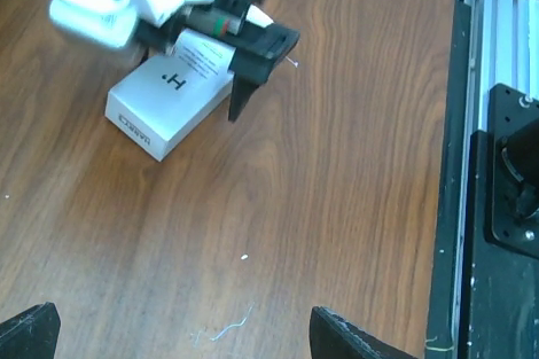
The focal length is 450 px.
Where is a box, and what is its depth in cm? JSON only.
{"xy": [170, 93], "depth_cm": 33.6}
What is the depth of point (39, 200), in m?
0.31
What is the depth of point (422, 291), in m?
0.37
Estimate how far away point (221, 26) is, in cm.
23.6
